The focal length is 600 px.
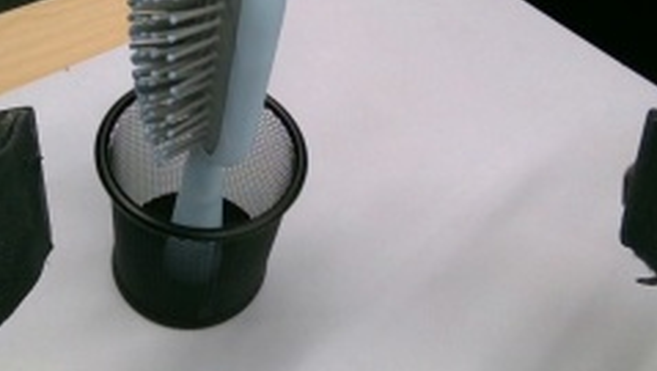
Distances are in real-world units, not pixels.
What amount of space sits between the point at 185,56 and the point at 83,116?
22.7 centimetres

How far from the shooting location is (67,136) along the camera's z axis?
35.7cm

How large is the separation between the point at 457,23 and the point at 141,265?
0.370m

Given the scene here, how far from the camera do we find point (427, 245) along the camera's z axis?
0.372 m

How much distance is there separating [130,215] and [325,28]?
29.3 centimetres

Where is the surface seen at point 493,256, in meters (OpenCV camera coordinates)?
(0.101, 0.043, 0.379)

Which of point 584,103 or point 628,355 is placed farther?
point 584,103

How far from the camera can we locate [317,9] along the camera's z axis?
49.0 centimetres

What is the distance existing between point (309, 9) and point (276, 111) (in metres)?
0.240

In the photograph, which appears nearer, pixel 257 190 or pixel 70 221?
pixel 257 190

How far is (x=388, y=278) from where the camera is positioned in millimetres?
352

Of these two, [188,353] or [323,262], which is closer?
[188,353]

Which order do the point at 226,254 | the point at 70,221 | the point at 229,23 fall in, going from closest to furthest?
the point at 229,23
the point at 226,254
the point at 70,221

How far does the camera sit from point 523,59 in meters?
0.513

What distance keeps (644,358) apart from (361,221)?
17.9cm

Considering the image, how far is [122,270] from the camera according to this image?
0.289 meters

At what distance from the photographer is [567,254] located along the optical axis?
394 millimetres

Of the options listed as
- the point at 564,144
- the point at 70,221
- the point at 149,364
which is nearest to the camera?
the point at 149,364

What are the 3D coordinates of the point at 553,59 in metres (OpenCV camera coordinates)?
(0.196, -0.111, 0.523)

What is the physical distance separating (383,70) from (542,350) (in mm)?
227

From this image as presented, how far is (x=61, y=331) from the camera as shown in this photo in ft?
0.950

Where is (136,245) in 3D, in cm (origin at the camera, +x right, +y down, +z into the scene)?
(-8.3, 2.6, 25.4)

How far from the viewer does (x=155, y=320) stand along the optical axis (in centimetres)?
30.2
